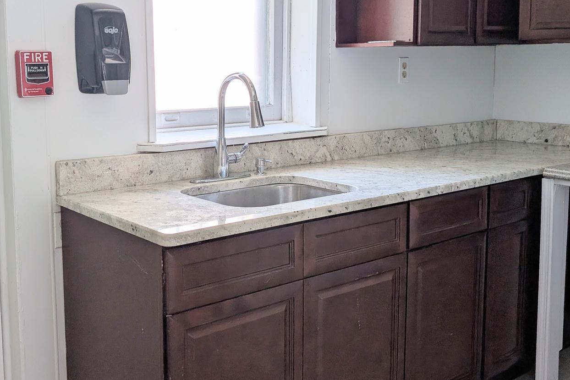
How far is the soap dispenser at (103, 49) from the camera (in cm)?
201.8
